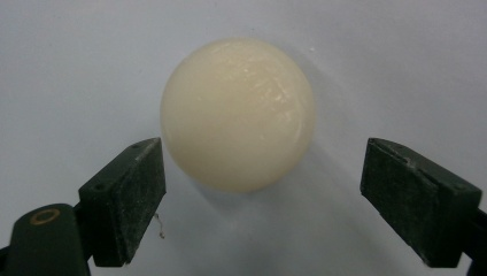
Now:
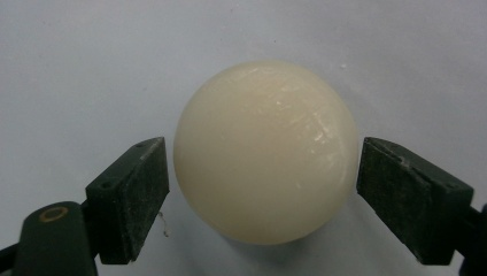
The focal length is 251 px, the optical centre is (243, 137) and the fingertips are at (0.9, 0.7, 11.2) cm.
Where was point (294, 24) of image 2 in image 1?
[270, 15]
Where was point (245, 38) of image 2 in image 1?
[227, 27]
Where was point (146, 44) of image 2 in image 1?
[142, 33]
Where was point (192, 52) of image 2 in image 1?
[181, 39]
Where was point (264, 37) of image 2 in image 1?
[244, 25]
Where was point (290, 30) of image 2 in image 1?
[266, 19]
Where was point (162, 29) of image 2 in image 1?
[156, 20]
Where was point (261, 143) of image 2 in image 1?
[231, 103]
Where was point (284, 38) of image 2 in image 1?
[261, 26]
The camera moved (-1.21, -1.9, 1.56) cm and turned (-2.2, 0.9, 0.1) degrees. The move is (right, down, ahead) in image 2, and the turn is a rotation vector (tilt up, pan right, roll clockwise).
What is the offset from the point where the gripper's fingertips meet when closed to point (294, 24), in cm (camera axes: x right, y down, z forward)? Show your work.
Match in image 1: (270, 15)
Lens distortion: small
Without the rotation = (270, 15) rotated by (2.2, -0.9, -0.1) degrees = (266, 3)
Parallax in x = 266 - 294 = -28 px
Pixels from centre = 266 - 243 = 23 px
Depth = (focal length * move right - pixels from centre * move ahead) / parallax = (251 * (-1.21) - 23 * 1.56) / (-28) = (-303.71 - 35.88) / (-28) = -339.59 / (-28) = 12.1 cm
Right of the camera = (x - centre x) * depth / focal length = (294 - 243) * 12.1 / 251 = 2.5 cm
Down from the camera = (y - centre y) * depth / focal length = (24 - 137) * 12.1 / 251 = -5.4 cm
Offset = (right, down, depth) - fingertips = (2.5, -5.4, 12.1) - (0.9, 0.7, 11.2) = (1.6, -6.1, 0.9) cm
Is that point where the fingertips would close? no
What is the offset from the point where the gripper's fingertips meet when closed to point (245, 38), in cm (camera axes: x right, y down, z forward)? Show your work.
Match in image 1: (227, 27)
Lens distortion: small
Without the rotation = (227, 27) rotated by (2.2, -0.9, -0.1) degrees = (223, 15)
Parallax in y = 15 - 38 = -23 px
Pixels from centre = 15 - 137 = -122 px
Depth = (focal length * move down - pixels from centre * move ahead) / parallax = (251 * (-1.9) - (-122) * 1.56) / (-23) = (-476.9 - (-190.32)) / (-23) = -286.58 / (-23) = 12.5 cm
Right of the camera = (x - centre x) * depth / focal length = (245 - 243) * 12.5 / 251 = 0.1 cm
Down from the camera = (y - centre y) * depth / focal length = (38 - 137) * 12.5 / 251 = -4.9 cm
Offset = (right, down, depth) - fingertips = (0.1, -4.9, 12.5) - (0.9, 0.7, 11.2) = (-0.8, -5.6, 1.3) cm
Is that point where the fingertips would close? no
